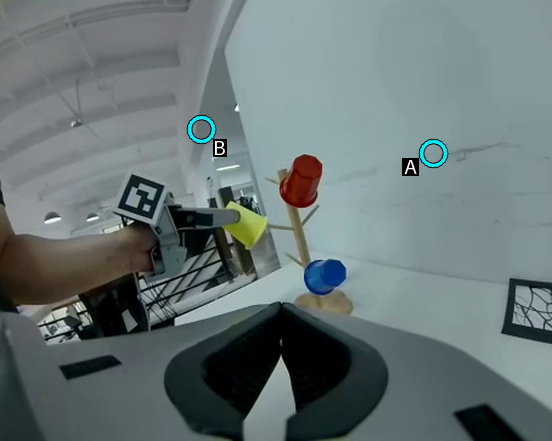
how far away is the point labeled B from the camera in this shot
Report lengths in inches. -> 87 inches
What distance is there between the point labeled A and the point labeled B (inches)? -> 101 inches
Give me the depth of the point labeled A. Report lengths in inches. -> 12 inches
